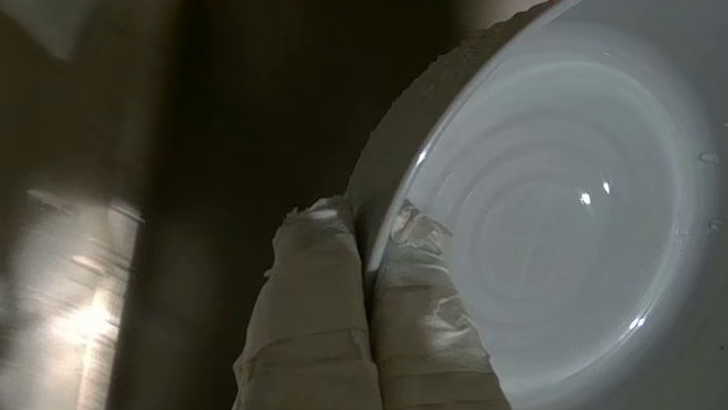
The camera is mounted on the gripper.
Depth reading at the surface at x=242, y=241?
0.326 metres
So how far away from us is the surface at x=389, y=48 in this picture?
0.280 metres
Depth reading at the surface at x=279, y=196?
0.309 metres
is the surface at x=1, y=241 behind the surface at x=335, y=56 depth-wise
Yes
Depth to the surface at x=84, y=377, please.
0.376 metres
